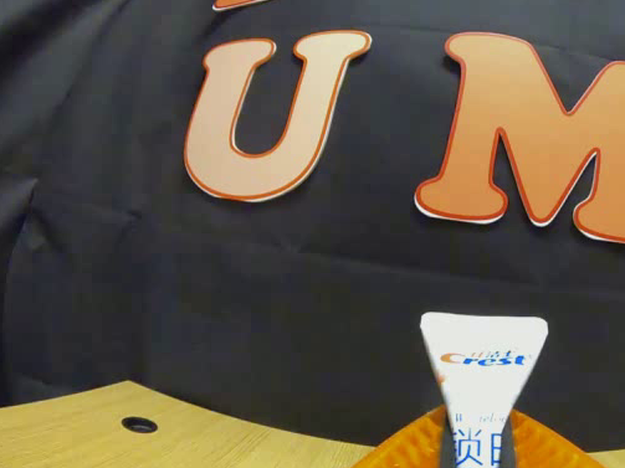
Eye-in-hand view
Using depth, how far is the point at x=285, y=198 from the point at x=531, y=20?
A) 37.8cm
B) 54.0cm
B
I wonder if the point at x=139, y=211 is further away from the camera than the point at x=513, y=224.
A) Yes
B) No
A
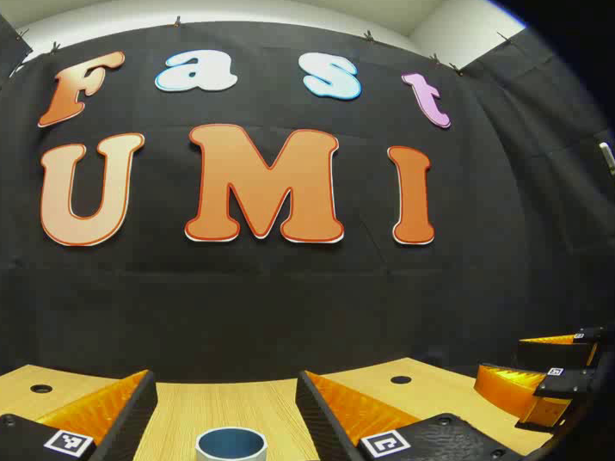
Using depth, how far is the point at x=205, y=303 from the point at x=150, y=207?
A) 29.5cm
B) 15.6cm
A
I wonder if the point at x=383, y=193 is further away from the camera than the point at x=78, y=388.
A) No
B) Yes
B
